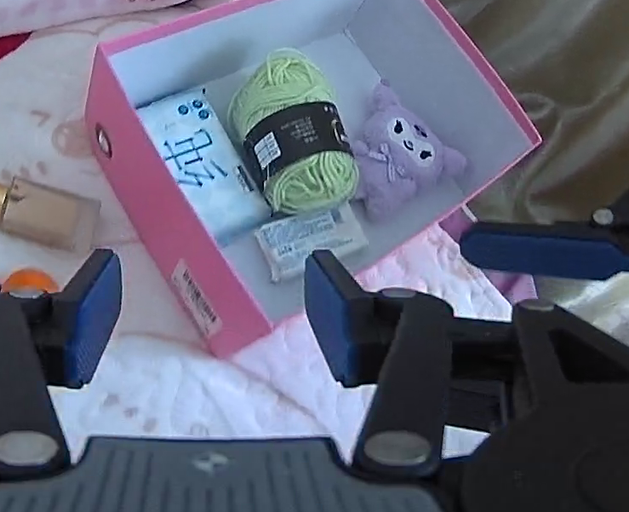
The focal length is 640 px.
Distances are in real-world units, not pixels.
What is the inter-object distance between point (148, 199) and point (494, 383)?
0.336 meters

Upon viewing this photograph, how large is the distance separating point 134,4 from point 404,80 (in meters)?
0.256

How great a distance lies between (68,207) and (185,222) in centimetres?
10.2

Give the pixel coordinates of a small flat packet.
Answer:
[311, 243]

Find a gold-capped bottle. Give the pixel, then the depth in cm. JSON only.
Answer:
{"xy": [22, 209], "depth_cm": 39.5}

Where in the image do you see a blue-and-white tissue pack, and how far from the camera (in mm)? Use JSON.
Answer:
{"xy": [201, 162], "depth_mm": 464}

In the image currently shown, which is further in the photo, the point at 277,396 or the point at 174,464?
the point at 277,396

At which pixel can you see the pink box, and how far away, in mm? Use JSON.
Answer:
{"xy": [175, 226], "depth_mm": 383}

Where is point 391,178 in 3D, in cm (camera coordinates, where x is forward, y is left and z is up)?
(51.2, -6.3, 6.1)

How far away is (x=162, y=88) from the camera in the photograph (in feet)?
1.536

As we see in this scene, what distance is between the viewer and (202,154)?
1.528 ft

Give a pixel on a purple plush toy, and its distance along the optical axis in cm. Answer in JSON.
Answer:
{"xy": [405, 145], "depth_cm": 52.6}

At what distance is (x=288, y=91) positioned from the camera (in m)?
0.451

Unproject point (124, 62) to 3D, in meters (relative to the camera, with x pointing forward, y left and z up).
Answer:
(0.396, 0.126, 0.128)

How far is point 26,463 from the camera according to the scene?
61mm

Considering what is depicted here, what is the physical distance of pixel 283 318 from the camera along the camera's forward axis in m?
0.468

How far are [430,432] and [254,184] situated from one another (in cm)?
41.7

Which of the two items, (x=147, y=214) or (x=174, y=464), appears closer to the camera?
(x=174, y=464)

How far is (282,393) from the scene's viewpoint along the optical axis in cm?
45.0

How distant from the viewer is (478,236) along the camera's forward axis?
205 mm

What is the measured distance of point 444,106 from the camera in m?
0.550

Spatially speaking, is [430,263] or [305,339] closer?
[305,339]
